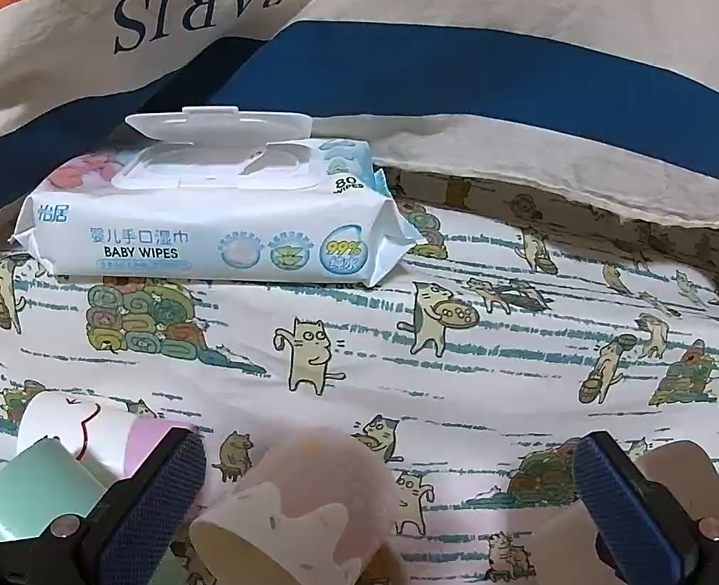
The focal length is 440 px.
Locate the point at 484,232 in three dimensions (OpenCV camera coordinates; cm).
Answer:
(9.6, -4.7, 32.7)

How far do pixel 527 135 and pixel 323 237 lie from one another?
16.6 centimetres

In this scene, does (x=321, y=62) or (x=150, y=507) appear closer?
(x=150, y=507)

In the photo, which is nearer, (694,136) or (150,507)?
(150,507)

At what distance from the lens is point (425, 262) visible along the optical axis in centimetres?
29.2

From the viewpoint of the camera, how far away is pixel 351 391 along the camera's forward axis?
0.841ft

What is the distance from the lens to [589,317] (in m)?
0.256

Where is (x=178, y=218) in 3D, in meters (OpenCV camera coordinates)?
(-0.085, -0.035, 0.191)

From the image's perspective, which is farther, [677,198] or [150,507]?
[677,198]

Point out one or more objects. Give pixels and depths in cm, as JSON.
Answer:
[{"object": "striped cloth", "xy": [389, 7], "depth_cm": 21.6}, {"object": "mint cup", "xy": [31, 500], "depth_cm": 12.6}, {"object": "baby wipes pack", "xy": [217, 229], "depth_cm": 19.6}]

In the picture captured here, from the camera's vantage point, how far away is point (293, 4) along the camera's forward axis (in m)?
0.238

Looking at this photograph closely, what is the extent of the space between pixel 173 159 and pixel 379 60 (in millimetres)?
135

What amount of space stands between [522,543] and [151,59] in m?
0.387

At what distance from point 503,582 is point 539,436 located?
11.1 cm

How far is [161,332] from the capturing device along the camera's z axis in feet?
0.763

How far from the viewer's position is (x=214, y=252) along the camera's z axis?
0.201 metres

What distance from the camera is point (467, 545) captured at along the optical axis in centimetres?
25.4

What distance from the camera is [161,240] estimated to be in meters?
0.193
